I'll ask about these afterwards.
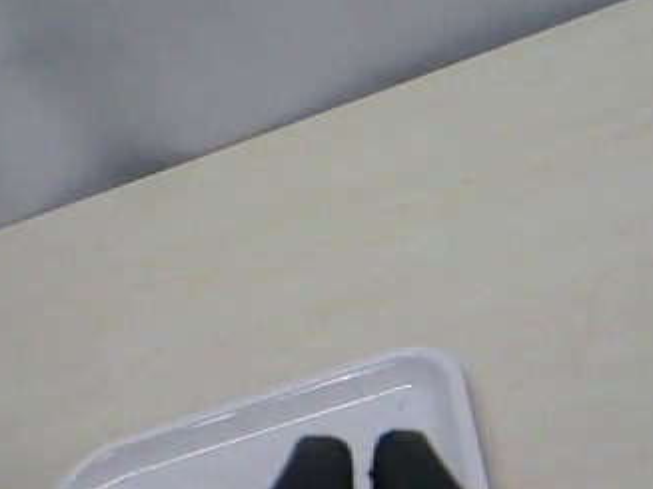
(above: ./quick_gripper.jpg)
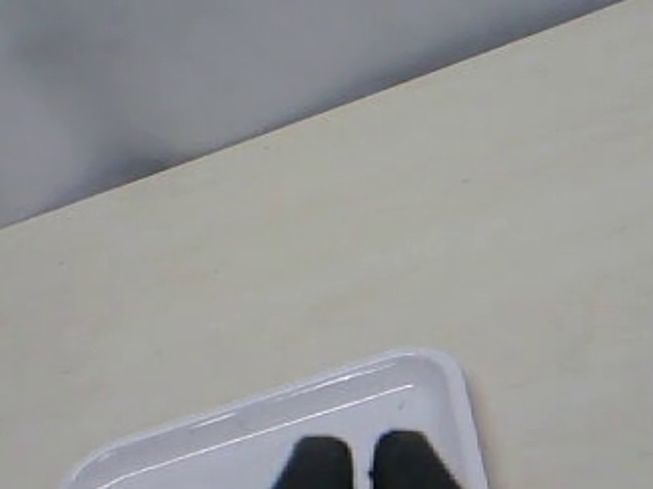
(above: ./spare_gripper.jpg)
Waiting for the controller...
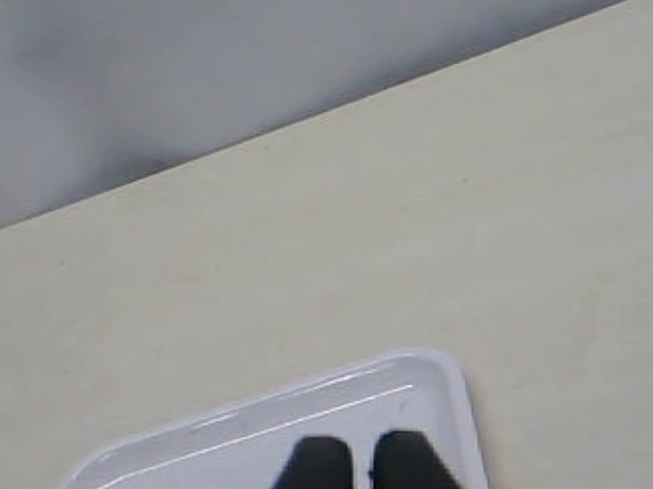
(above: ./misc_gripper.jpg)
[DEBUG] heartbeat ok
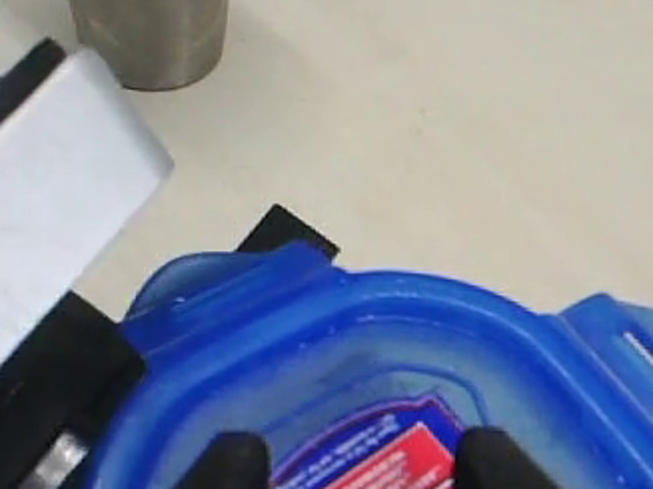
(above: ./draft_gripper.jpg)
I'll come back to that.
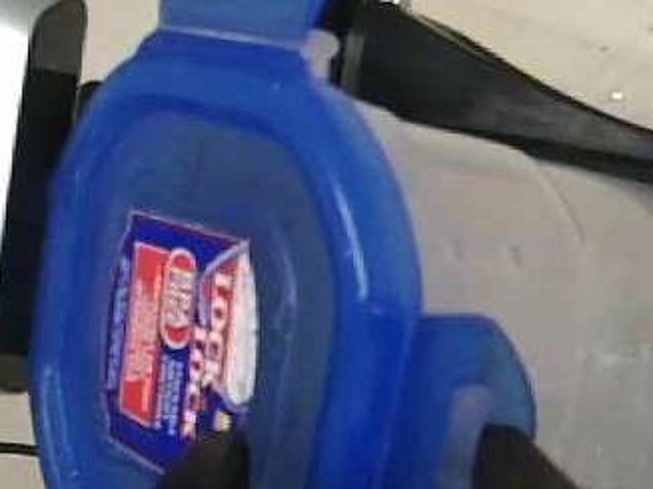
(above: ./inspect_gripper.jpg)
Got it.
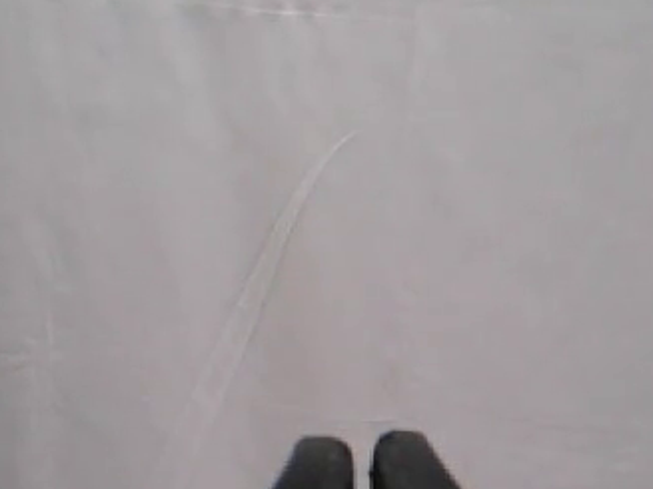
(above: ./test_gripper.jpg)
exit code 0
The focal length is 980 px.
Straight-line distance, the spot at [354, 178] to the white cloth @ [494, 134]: 10.6 centimeters.
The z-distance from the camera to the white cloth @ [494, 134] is 71.3 centimeters.
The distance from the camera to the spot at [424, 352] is 71.5 centimeters.
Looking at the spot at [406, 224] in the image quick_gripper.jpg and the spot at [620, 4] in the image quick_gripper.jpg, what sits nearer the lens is the spot at [406, 224] in the image quick_gripper.jpg.
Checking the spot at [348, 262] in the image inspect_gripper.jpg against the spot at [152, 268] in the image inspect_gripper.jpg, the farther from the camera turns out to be the spot at [152, 268] in the image inspect_gripper.jpg.
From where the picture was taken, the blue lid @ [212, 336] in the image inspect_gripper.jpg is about 12.2 centimeters away.
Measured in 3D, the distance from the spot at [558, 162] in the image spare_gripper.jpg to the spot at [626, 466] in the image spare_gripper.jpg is 22.6 centimeters.
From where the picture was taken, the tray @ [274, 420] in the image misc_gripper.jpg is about 44.3 centimeters away.
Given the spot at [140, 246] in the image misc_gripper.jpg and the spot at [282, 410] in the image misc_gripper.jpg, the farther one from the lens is the spot at [140, 246] in the image misc_gripper.jpg.
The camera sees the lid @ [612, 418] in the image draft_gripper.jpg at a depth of 13.5 centimeters.
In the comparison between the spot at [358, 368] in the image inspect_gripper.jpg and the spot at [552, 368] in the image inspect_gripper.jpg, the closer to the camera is the spot at [358, 368] in the image inspect_gripper.jpg.
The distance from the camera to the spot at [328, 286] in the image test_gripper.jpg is 73.0 centimeters.
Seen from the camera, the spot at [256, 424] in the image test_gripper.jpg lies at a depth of 74.1 centimeters.
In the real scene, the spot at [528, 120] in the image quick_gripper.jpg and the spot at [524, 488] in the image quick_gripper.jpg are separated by 28.9 centimeters, point to point.
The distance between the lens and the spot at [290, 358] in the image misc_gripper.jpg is 48.2 centimeters.
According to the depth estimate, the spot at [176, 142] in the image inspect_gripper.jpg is 12.8 centimeters from the camera.
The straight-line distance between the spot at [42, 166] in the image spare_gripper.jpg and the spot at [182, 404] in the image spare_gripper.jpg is 32.8 centimeters.
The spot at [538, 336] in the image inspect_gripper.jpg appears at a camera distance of 12.4 centimeters.
